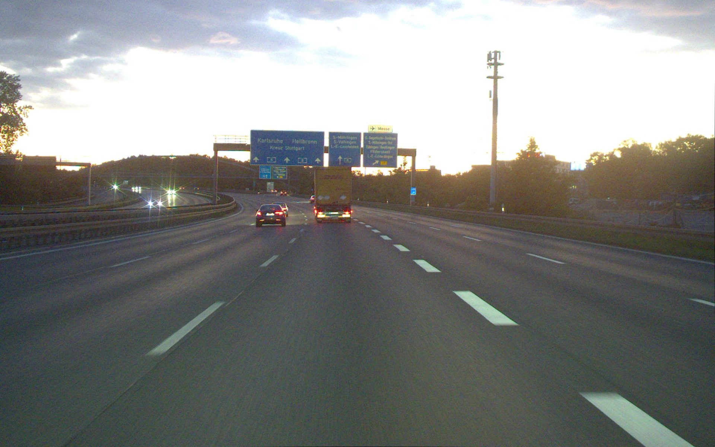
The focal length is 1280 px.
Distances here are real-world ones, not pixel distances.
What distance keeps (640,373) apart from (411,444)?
3.99 meters

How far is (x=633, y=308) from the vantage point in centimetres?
1779

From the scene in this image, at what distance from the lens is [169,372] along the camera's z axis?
11.1 m

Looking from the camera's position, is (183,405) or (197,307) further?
(197,307)

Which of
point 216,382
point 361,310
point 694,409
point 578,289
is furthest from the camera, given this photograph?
point 578,289

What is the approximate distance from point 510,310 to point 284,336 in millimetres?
4302

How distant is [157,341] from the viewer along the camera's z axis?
13.7m

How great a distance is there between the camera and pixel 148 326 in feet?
49.9

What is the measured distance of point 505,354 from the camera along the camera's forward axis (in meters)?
12.7

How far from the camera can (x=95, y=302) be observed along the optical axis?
1880cm

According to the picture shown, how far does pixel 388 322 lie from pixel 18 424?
7558 millimetres

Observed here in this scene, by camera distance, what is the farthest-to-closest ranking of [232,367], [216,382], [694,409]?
[232,367] → [216,382] → [694,409]

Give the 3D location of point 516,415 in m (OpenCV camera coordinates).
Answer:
(1.14, 1.38, 9.01)

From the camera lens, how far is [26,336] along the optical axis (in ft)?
46.0

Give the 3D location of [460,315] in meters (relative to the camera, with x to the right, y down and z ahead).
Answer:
(1.38, 1.25, 16.63)

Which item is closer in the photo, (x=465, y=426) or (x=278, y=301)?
(x=465, y=426)

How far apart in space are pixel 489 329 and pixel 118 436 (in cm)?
734

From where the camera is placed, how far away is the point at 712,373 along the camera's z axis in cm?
1122

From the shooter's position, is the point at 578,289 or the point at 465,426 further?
the point at 578,289

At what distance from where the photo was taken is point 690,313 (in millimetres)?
16926

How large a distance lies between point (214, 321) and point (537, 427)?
7.92m

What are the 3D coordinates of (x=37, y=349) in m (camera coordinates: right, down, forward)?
(-3.24, 1.32, 12.99)

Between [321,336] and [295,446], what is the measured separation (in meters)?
6.18
